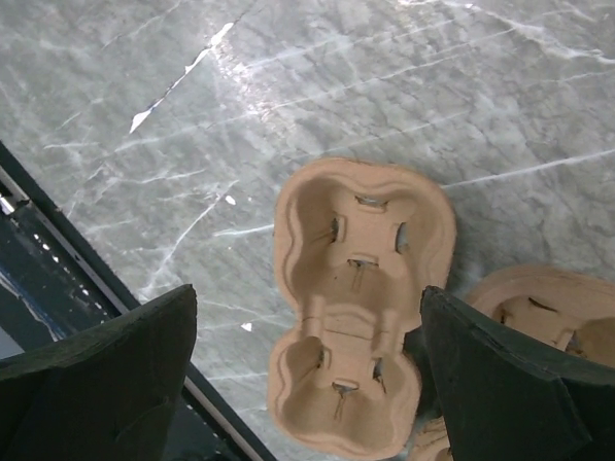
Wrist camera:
how far left-right is the brown pulp cup carrier at column 364, row 231 relative to the hand
Measure in inches. Just the number. Count right as positive.

1.3

How deep is the brown pulp cup carrier at column 364, row 231 relative to the fingertips, in the gripper's pointing direction in inches? Just the number.

4.1

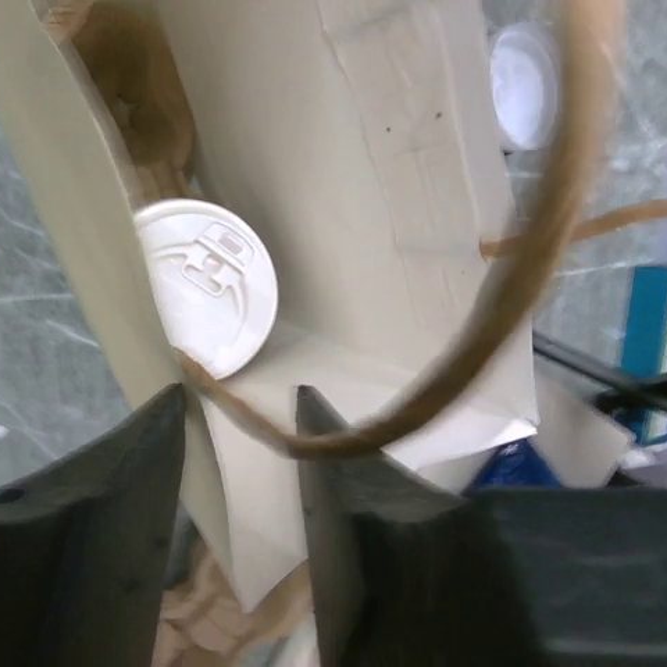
how far left-right is the paper bag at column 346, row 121 relative to the hand
Measure in inches. Just the number. Use signs: + is right.

1.4

How deep is the paper bag relative to the fingertips, in the gripper's pointing direction in inches? Just the number.

3.8

